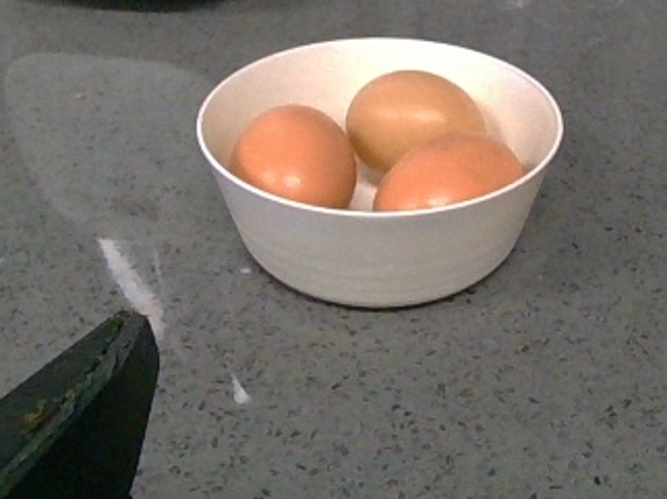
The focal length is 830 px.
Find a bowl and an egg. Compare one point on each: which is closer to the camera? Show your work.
Bowl: pixel (363, 257), depth ≈ 23.6 cm
Egg: pixel (295, 154), depth ≈ 26.3 cm
Comparison: 23.6 < 26.3
Closer: bowl
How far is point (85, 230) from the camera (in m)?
0.293
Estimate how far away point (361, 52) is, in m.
0.319
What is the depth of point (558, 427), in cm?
22.0
